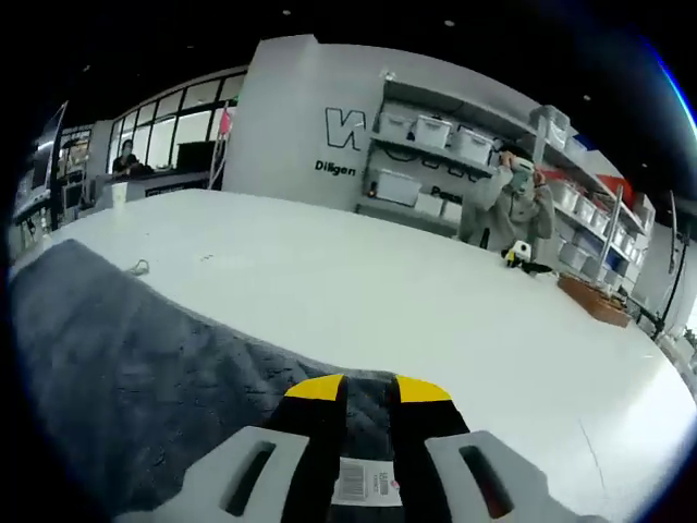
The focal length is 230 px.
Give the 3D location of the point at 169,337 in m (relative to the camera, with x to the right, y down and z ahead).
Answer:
(-0.156, 0.053, 0.135)

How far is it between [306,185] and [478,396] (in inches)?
101.39

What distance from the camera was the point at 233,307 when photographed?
0.674ft

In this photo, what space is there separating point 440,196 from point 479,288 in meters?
2.171

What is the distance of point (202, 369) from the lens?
123 mm

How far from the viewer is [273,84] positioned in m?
1.855

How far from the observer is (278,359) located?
0.518 feet

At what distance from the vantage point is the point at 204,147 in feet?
7.898

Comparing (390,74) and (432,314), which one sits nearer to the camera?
(432,314)

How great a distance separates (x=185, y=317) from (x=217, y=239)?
0.783 feet

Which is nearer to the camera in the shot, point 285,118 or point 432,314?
point 432,314

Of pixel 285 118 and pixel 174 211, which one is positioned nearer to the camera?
pixel 174 211

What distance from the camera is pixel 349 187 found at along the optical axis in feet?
7.803

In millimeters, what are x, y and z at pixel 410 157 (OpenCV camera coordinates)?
(516, -1204, 2180)

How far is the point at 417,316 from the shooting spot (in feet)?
0.885

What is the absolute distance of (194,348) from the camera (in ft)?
0.448

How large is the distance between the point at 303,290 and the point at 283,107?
105.48 inches

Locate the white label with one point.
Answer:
[366,479]
